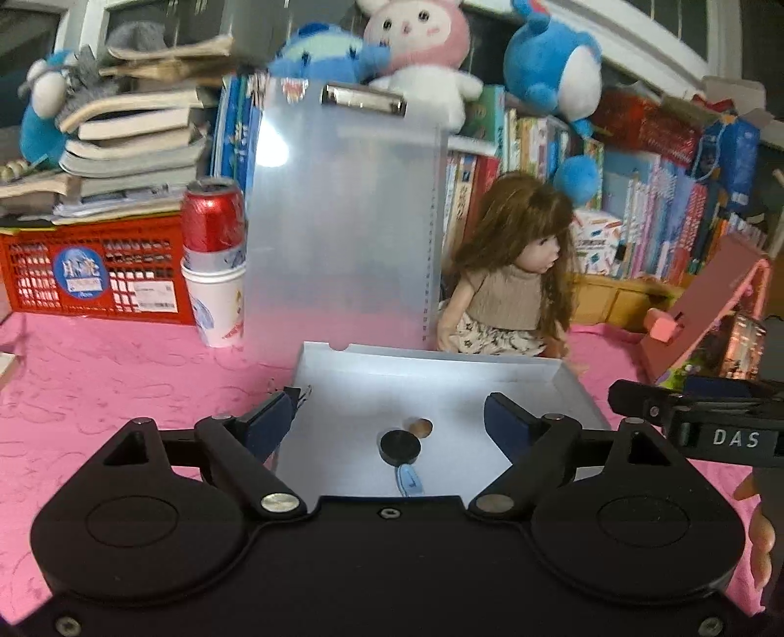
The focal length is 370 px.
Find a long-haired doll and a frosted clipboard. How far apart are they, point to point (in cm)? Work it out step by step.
Long-haired doll: at (510, 289), depth ~ 42.1 cm
Frosted clipboard: at (342, 220), depth ~ 39.7 cm
Gap across the image ~ 21.0 cm
Depth gap = 42.1 - 39.7 = 2.4 cm
Distance = sqrt(gap across the image**2 + depth gap**2) = sqrt(21.0**2 + 2.4**2) = 21.1 cm
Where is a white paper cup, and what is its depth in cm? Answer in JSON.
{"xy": [215, 309], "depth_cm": 35.9}
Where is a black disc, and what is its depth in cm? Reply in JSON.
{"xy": [400, 447], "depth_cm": 28.9}
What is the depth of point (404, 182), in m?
0.41
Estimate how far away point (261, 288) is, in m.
0.37
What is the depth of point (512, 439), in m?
0.11
